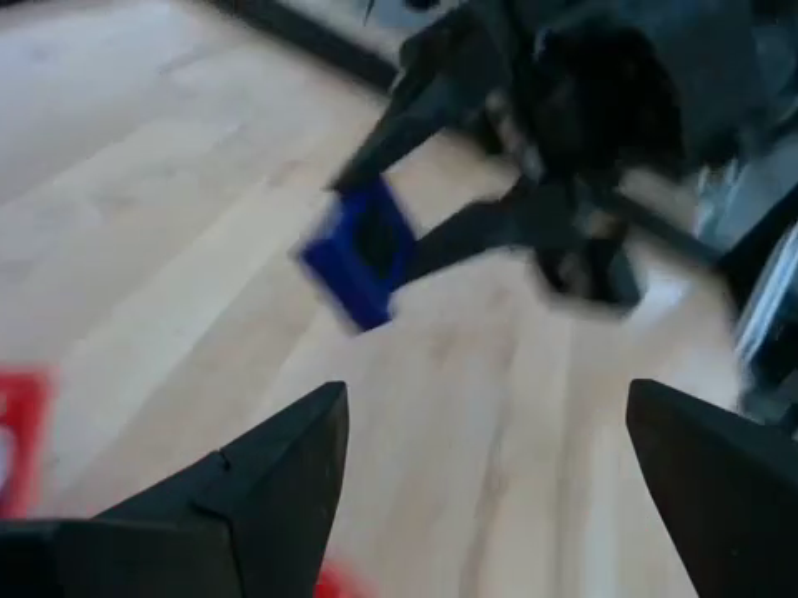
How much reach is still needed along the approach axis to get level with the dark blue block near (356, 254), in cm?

~7.9 centimeters.

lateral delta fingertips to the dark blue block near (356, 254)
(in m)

Left 0.037 meters.

